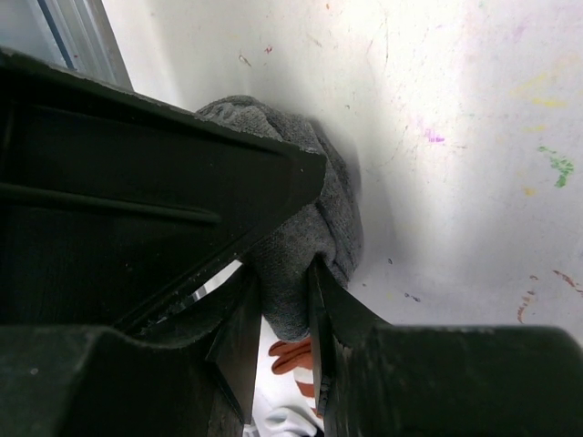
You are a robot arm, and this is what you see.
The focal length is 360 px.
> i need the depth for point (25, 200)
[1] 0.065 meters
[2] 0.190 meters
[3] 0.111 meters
[1] 0.065 meters
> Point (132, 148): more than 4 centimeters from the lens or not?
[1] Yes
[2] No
[1] Yes
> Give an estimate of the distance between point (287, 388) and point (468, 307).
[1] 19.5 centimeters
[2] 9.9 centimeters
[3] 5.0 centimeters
[1] 19.5 centimeters
